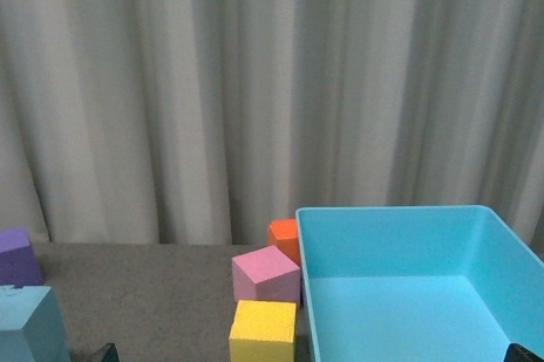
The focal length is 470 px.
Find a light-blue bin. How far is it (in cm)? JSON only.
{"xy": [420, 293], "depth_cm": 59.5}
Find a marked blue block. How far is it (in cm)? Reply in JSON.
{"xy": [8, 334], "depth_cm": 36.7}
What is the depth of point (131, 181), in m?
0.66
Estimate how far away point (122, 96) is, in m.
0.60
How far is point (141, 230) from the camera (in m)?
0.71
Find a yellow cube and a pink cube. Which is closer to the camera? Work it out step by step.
Yellow cube: pixel (260, 339), depth ≈ 42.7 cm
Pink cube: pixel (266, 275), depth ≈ 52.3 cm
Comparison: 42.7 < 52.3
Answer: yellow cube
